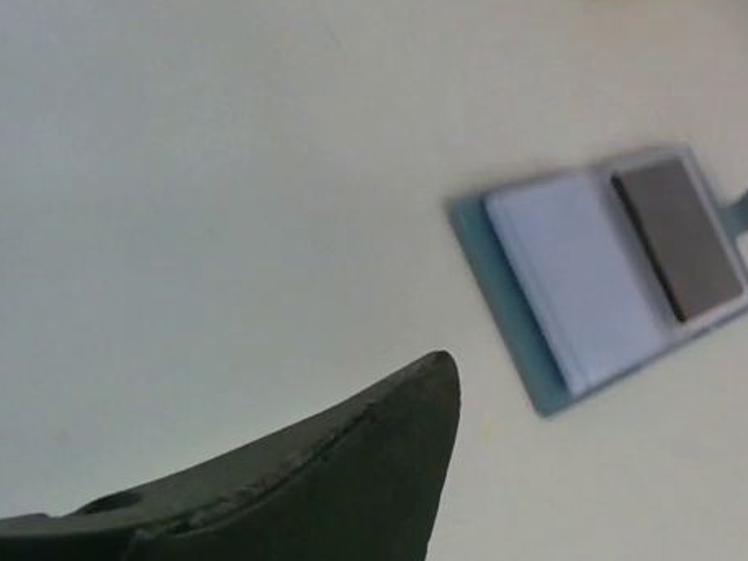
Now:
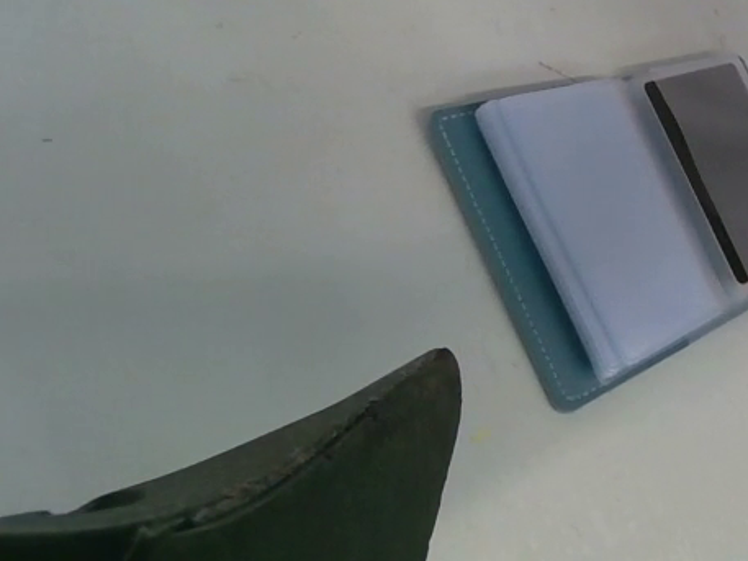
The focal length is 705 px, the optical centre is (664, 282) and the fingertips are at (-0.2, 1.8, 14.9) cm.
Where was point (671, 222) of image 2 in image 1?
[626, 279]
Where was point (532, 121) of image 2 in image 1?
[524, 207]
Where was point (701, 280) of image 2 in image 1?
[649, 321]
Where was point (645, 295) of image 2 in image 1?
[605, 332]
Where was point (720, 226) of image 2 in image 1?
[665, 280]
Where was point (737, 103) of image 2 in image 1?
[682, 189]
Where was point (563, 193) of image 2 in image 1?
[546, 259]
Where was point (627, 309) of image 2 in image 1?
[592, 343]
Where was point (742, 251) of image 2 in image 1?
[681, 298]
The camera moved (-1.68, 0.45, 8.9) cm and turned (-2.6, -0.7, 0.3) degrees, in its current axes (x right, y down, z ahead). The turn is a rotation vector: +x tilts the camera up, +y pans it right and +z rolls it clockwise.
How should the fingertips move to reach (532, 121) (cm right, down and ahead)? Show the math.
Same point in image 1: (524, 207)
Lens distortion: small
With the camera's turn undone = (524, 207) rotated by (2.6, 0.7, -0.3) degrees = (532, 175)
Shift in y = 175 - 121 = 54 px
Pixels from centre = 175 - 282 = -107 px
Depth = (focal length * move down - pixels from centre * move ahead) / shift = (705 * 0.45 - (-107) * 8.9) / 54 = (317.25 - (-952.3)) / 54 = 1269.55 / 54 = 23.5 cm
Right of the camera = (x - centre x) * depth / focal length = (532 - 664) * 23.5 / 705 = -4.4 cm
Down from the camera = (y - centre y) * depth / focal length = (121 - 282) * 23.5 / 705 = -5.4 cm
Offset = (right, down, depth) - fingertips = (-4.4, -5.4, 23.5) - (-0.2, 1.8, 14.9) = (-4.2, -7.2, 8.6) cm
Between the fingers? no
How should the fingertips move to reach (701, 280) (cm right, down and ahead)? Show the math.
Same point in image 1: (649, 321)
Lens distortion: small
With the camera's turn undone = (649, 321) rotated by (2.6, 0.7, -0.3) degrees = (658, 289)
Shift in x = 658 - 701 = -43 px
Pixels from centre = 658 - 664 = -6 px
Depth = (focal length * move right - pixels from centre * move ahead) / shift = (705 * (-1.68) - (-6) * 8.9) / (-43) = (-1184.4 - (-53.4)) / (-43) = -1131 / (-43) = 26.3 cm
Right of the camera = (x - centre x) * depth / focal length = (701 - 664) * 26.3 / 705 = 1.4 cm
Down from the camera = (y - centre y) * depth / focal length = (280 - 282) * 26.3 / 705 = -0.1 cm
Offset = (right, down, depth) - fingertips = (1.4, -0.1, 26.3) - (-0.2, 1.8, 14.9) = (1.6, -1.9, 11.4) cm
Between the fingers? no
